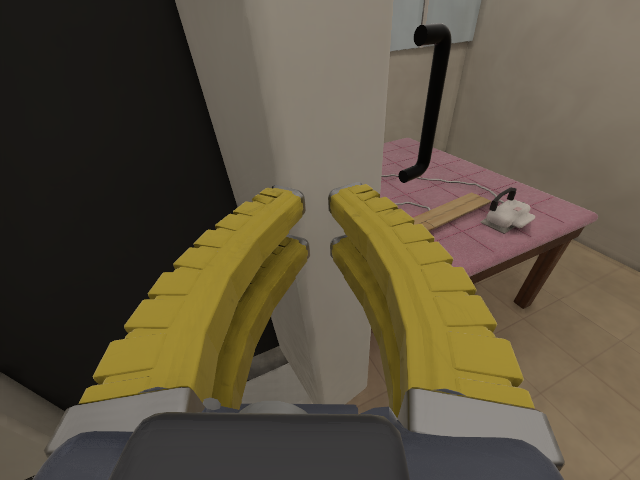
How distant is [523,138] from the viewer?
2554 millimetres

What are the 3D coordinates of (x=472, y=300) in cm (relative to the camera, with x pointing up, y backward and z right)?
(-1.6, -7.3, 4.1)

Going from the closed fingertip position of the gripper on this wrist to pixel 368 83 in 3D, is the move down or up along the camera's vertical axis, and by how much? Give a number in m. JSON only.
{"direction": "up", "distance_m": 0.120}

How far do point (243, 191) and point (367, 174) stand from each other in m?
0.162

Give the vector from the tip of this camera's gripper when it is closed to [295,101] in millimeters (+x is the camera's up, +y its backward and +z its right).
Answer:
(92, -48, -17)

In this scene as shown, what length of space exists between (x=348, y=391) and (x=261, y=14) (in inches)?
22.67

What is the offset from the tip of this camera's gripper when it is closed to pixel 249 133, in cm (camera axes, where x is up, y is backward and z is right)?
(8.6, -9.2, -6.1)

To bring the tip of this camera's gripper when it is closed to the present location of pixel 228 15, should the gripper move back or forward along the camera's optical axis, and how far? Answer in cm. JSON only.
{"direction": "forward", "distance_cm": 3.5}

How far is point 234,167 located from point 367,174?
16.7cm

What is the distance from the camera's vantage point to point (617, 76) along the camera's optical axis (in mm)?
1878

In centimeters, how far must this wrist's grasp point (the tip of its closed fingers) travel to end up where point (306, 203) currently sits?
10.2

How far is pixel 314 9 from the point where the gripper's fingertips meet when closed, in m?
0.141

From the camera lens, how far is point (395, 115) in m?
2.884

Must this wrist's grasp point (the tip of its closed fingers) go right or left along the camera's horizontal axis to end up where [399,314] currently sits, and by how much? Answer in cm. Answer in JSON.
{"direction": "right", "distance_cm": 2.3}

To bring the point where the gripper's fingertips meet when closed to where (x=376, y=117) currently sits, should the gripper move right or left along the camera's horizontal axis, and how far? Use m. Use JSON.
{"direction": "right", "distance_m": 0.051}

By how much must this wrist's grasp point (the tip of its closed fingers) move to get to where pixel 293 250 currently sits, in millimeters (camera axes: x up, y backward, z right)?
(-14, 3, -13)

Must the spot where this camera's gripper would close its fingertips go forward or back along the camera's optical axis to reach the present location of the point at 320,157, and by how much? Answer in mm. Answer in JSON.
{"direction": "forward", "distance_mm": 83}

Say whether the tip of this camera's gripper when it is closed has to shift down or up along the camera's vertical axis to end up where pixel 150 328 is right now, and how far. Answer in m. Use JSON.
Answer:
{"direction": "down", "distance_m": 0.031}

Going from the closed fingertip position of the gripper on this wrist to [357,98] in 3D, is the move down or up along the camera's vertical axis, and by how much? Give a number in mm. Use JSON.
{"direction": "up", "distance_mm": 108}

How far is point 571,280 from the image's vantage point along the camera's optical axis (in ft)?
6.778
